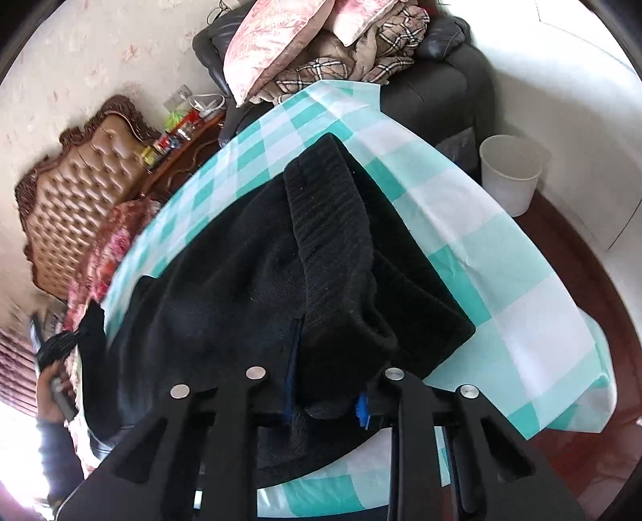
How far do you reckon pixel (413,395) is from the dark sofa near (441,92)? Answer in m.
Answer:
~0.757 m.
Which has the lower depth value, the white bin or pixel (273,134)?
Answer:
Pixel (273,134).
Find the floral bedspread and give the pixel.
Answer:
(112,245)
